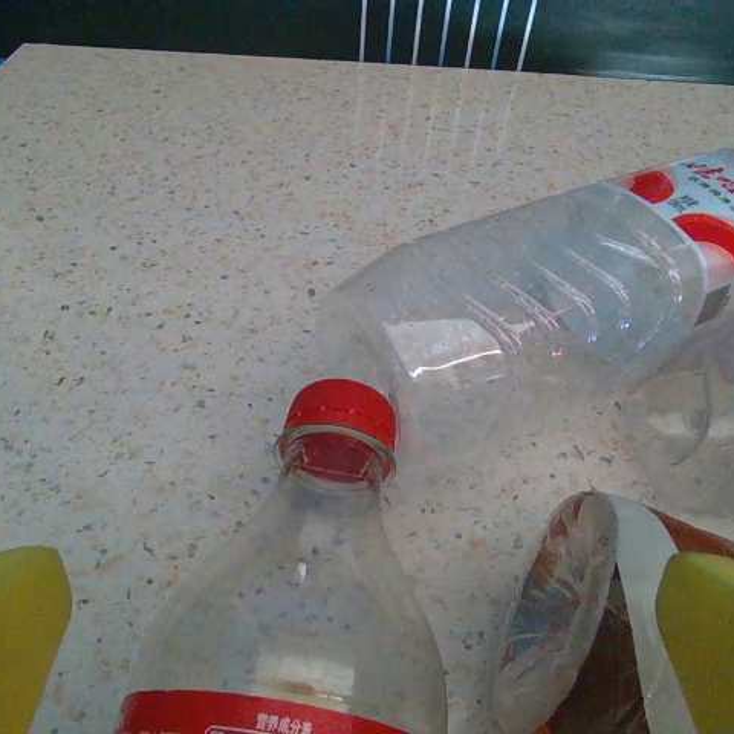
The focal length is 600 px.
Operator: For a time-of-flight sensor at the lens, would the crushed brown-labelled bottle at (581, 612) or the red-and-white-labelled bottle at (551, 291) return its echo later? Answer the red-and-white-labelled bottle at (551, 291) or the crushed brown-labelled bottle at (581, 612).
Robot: The red-and-white-labelled bottle
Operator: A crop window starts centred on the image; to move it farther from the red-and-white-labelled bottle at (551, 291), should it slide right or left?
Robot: Left
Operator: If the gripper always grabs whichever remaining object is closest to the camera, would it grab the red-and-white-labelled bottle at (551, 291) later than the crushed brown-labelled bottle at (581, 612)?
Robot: Yes
